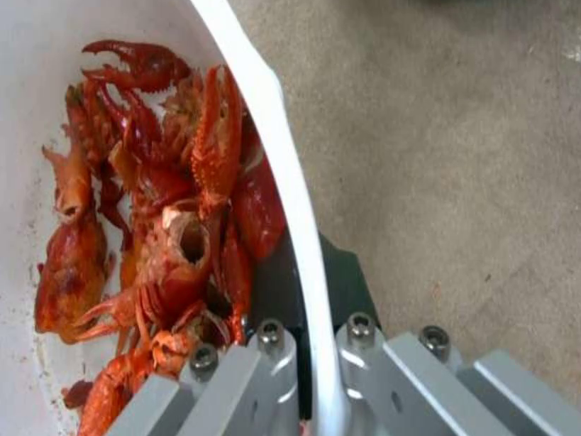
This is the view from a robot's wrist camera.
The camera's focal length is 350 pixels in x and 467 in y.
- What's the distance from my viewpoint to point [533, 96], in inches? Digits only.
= 23.4
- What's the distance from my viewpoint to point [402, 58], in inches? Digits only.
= 26.5
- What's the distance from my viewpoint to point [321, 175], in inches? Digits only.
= 29.6
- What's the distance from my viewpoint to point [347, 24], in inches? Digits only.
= 28.1
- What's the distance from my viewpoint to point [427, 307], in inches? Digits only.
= 26.4
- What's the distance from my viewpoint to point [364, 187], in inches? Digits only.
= 28.0
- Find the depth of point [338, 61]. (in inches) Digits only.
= 28.5
